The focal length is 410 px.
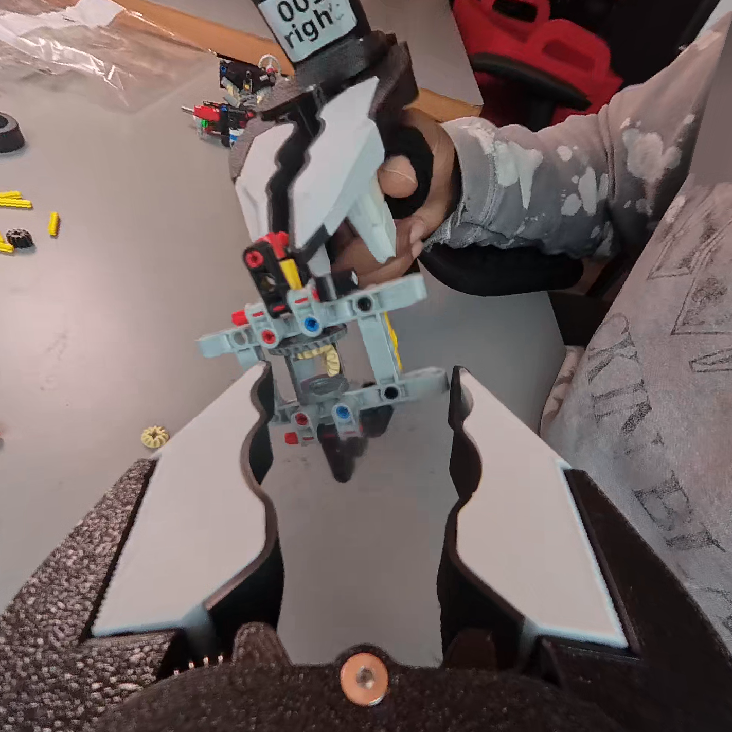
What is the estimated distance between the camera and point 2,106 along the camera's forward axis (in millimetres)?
392

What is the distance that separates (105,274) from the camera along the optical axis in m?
0.283

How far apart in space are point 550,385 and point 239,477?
0.923 ft

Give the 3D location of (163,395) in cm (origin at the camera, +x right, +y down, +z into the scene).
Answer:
(-11.3, 1.9, 23.0)

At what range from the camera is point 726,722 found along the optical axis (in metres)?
0.047

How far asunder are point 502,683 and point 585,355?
0.255 metres

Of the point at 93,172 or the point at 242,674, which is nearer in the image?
the point at 242,674

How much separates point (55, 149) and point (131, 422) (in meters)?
0.290

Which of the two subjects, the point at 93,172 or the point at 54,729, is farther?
the point at 93,172

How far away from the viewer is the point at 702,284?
20.7 cm

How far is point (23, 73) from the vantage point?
423mm

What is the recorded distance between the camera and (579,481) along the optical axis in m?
0.086

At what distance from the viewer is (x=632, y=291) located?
0.839 ft

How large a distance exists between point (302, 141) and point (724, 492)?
0.767 feet

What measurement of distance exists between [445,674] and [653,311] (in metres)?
0.242

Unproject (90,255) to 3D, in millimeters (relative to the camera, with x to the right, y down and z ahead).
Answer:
(-188, -72, 291)

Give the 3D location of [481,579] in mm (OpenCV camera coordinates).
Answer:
(19, 36, 64)

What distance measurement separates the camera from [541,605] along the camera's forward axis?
2.38 inches

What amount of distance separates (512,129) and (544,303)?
0.141m

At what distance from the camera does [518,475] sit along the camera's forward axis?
8.7 cm
